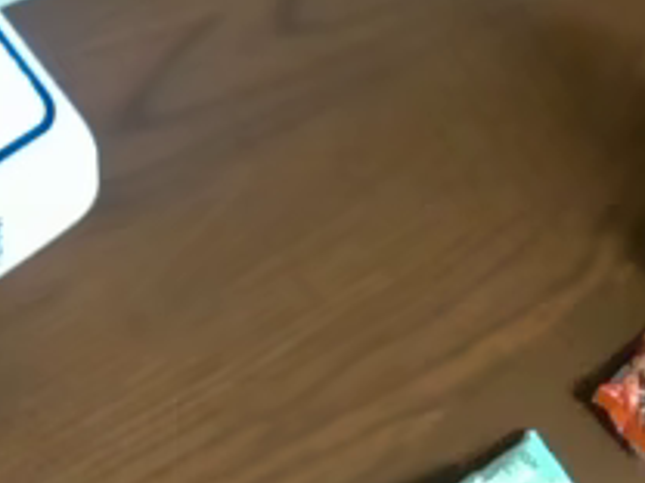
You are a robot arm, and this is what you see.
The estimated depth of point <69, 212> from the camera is 53.6 cm.
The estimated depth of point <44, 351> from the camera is 50.7 cm.
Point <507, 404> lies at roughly 56.8 cm from the camera.
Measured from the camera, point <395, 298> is 58.3 cm away.
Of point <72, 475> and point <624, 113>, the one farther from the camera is point <624, 113>.
